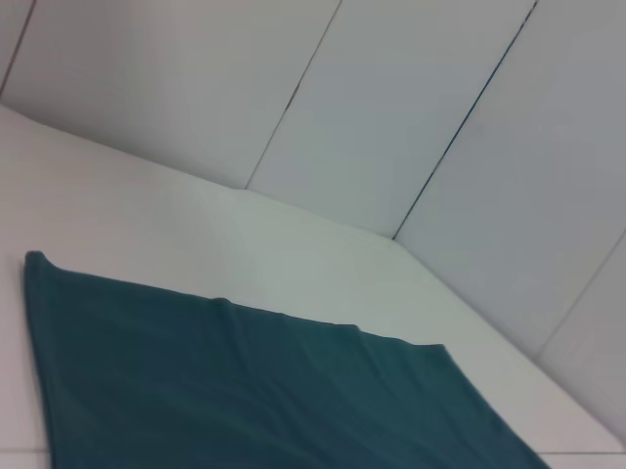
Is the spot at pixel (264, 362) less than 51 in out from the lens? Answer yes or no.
Yes.
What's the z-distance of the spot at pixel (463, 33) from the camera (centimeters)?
105.2 cm.
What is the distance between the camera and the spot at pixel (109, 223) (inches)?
25.1 in.
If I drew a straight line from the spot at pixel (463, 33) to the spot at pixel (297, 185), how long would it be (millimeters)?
392 mm.
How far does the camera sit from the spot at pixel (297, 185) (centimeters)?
105.3 cm.
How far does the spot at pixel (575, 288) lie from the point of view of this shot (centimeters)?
94.9 cm.
